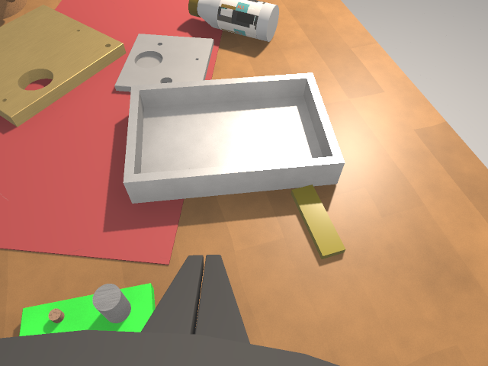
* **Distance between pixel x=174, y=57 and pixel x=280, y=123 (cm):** 17.8 cm
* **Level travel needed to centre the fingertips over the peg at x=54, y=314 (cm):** 13.5 cm
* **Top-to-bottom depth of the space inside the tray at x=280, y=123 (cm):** 2.5 cm
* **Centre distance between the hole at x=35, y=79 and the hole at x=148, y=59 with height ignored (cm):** 13.6 cm
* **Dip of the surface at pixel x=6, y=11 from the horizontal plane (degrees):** 88°
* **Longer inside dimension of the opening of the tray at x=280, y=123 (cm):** 18.7 cm
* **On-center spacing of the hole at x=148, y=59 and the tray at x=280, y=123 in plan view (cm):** 17.5 cm
